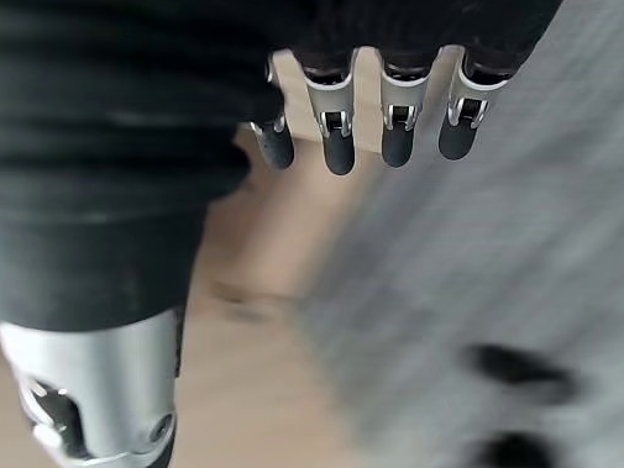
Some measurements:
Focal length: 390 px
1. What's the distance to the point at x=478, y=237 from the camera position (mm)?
Approximately 643mm.
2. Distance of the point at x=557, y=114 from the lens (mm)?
It's 565mm away.
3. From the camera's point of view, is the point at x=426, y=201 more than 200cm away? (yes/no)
No.
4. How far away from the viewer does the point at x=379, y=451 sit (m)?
Somewhere near 0.786m.
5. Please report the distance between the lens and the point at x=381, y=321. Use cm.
I'd estimate 76.0cm.
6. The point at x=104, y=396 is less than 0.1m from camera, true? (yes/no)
Yes.
